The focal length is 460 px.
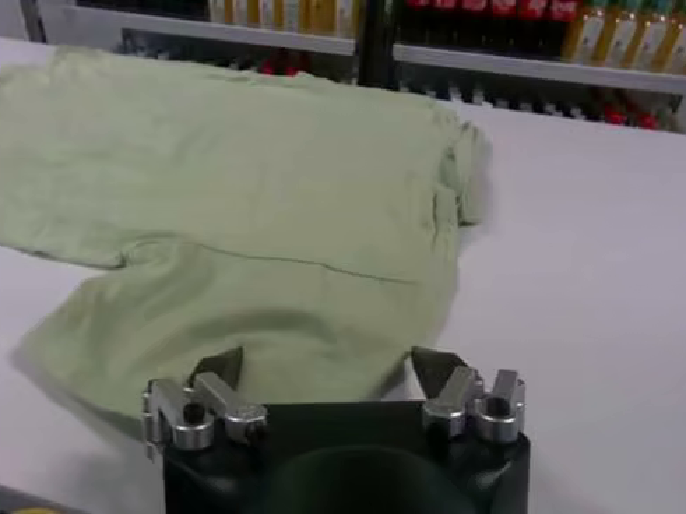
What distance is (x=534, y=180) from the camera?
1.411ft

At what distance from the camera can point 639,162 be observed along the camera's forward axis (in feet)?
1.564

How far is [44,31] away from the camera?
136.3 cm

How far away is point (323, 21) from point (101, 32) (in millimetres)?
732

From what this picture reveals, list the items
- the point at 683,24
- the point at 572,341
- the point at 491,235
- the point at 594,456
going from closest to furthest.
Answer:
the point at 594,456
the point at 572,341
the point at 491,235
the point at 683,24

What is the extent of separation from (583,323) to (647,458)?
0.288 feet

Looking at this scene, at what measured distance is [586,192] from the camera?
42.2 centimetres

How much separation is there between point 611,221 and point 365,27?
0.958 m

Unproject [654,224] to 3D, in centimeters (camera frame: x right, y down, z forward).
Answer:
(25.7, -2.7, 39.3)

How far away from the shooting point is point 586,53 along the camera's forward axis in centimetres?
118.5

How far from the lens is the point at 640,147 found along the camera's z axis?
50.7 cm

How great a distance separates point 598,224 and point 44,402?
0.405 m

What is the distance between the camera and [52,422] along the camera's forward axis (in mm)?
217

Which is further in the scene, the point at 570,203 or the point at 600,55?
the point at 600,55

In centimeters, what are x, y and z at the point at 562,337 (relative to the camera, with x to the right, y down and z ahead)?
(13.3, 4.9, 28.6)

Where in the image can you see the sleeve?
(288, 328)

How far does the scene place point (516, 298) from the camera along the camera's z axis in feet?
1.009

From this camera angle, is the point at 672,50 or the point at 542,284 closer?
the point at 542,284
